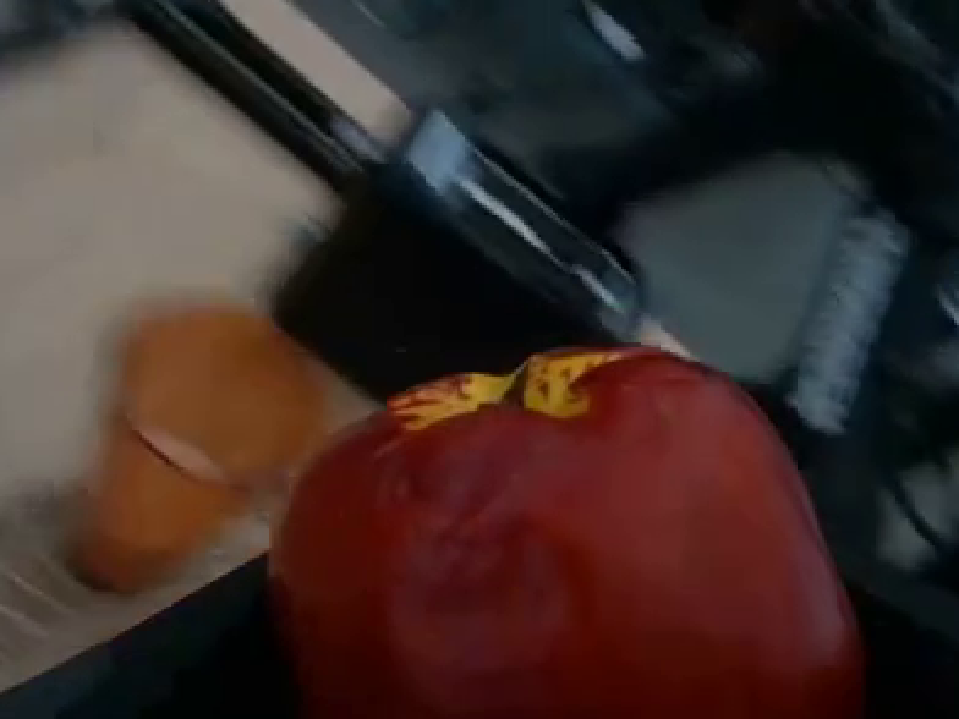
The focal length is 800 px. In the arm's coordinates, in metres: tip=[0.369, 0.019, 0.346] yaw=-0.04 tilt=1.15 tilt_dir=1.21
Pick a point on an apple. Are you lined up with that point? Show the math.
Apple: at (563, 624)
Spot straight below the gripper: (563, 586)
Gap right in the picture ≈ -0.019 m
Gap up in the picture ≈ -0.021 m
Picture right, in the arm's axes = (cos(yaw), sin(yaw)) = (cos(-0.04), sin(-0.04)) = (0.999, -0.040)
Picture up, in the arm's axes = (-sin(yaw), cos(yaw)) = (0.040, 0.999)
Move = gap right × picture right + gap up × picture up = -0.019 × (0.999, -0.040) + (-0.021) × (0.040, 0.999) = (-0.020, -0.020) m
Goal = tip + move = (0.369, 0.019) + (-0.020, -0.020) = (0.349, -0.001) m
Length of the move = √((-0.020)² + (-0.020)²) = 0.028 m
Lined up (within 0.02 m)? 0.028 ≥ 0.02, so no
